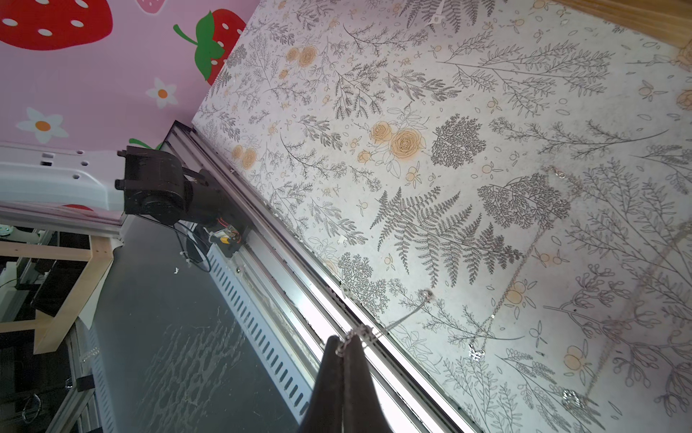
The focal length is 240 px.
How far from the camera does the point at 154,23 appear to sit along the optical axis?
1.541 ft

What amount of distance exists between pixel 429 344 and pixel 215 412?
337 mm

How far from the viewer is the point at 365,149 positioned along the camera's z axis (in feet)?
1.16

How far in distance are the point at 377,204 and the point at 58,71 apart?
600 millimetres

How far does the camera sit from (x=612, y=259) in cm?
20.0

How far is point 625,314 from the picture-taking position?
19.1cm

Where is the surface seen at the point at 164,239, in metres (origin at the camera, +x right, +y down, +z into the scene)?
(-0.385, 0.050, 0.522)

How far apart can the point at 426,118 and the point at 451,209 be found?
0.12 metres

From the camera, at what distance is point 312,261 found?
355 mm

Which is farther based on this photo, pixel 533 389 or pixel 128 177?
pixel 128 177

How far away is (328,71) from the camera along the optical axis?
0.43m

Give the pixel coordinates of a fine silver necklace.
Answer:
(409, 315)

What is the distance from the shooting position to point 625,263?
7.66 inches

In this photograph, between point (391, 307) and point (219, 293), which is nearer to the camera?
point (391, 307)

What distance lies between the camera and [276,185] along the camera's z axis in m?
0.43

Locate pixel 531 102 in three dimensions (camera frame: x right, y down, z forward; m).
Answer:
(0.202, -0.111, 0.257)

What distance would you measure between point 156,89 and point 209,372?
53.9 cm

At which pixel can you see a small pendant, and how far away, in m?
[424, 294], 0.270 m

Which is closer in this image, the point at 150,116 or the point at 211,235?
the point at 211,235
